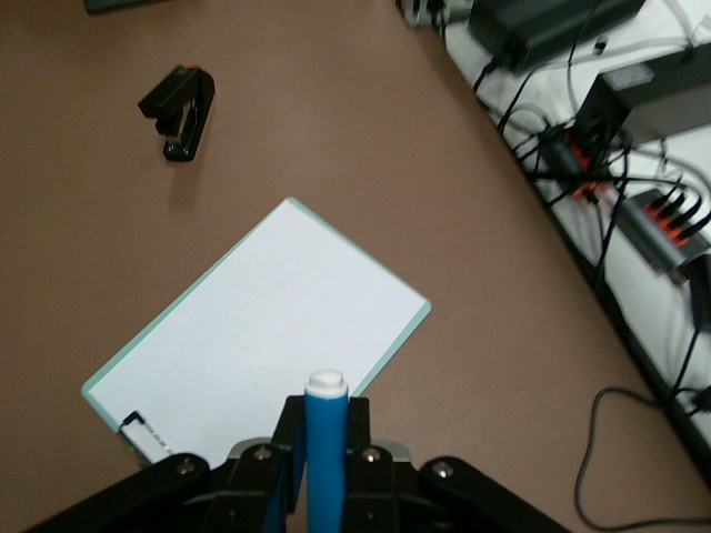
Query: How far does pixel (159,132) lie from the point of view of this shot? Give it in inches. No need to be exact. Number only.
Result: 21
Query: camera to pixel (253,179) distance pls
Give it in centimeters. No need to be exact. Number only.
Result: 55
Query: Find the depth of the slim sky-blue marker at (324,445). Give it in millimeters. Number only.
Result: 141
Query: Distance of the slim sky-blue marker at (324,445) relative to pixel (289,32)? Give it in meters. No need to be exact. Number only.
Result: 0.68
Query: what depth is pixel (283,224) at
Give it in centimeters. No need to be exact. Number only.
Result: 51
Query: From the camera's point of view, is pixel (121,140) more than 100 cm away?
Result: no
